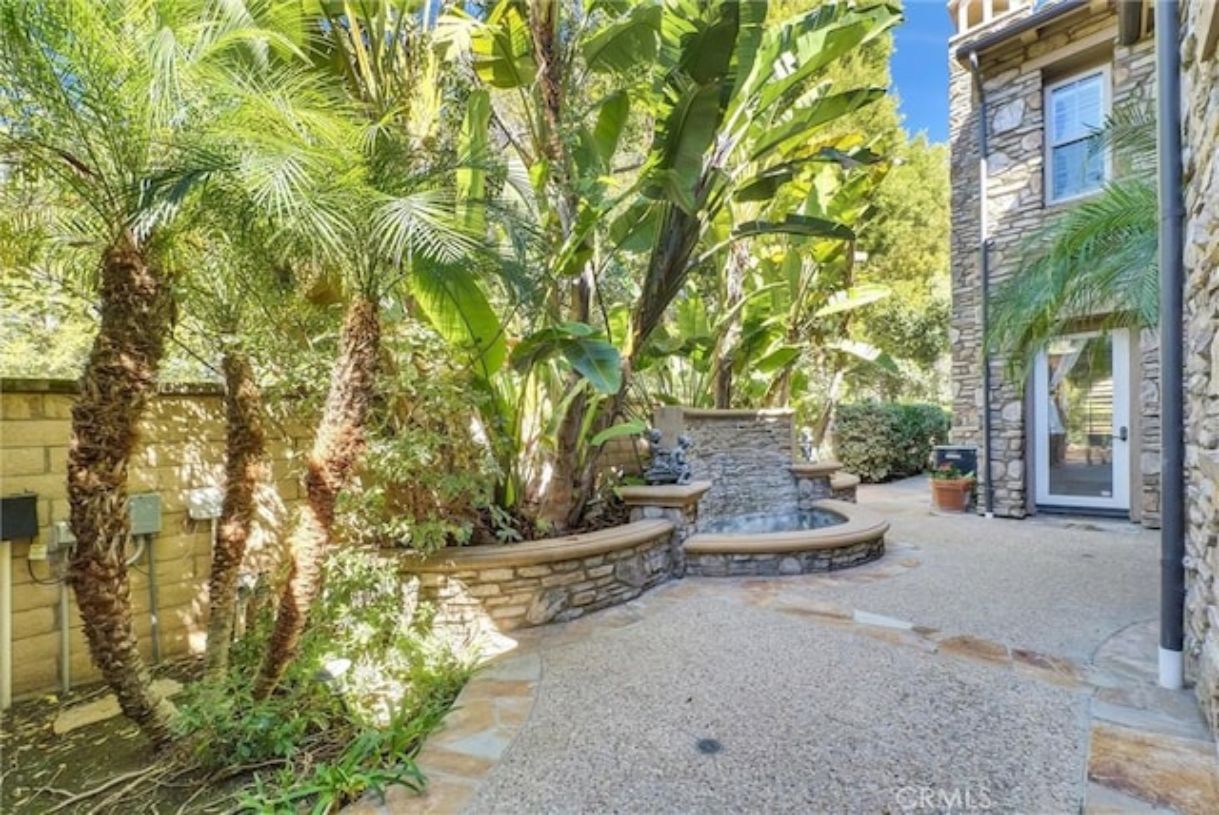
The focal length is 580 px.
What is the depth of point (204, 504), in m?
3.572
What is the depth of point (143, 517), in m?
3.361
